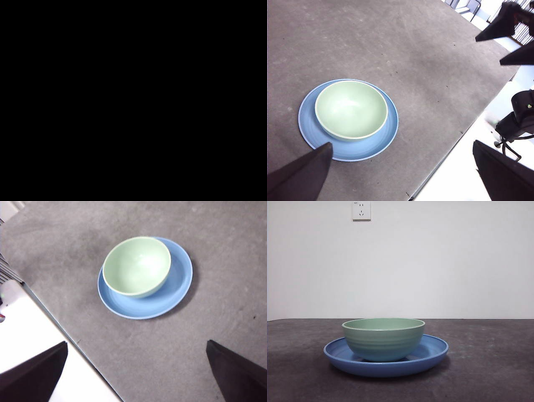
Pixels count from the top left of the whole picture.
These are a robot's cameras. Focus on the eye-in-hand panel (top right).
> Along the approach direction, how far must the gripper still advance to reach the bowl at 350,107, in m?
It's 0.295 m.
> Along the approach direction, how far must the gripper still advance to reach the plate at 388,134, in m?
It's 0.256 m.
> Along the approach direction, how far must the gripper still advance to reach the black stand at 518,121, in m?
It's 0.316 m.
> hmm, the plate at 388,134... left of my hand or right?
Left!
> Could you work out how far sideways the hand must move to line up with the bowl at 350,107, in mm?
121 mm left, approximately.
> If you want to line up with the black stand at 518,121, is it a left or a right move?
Right, no doubt.
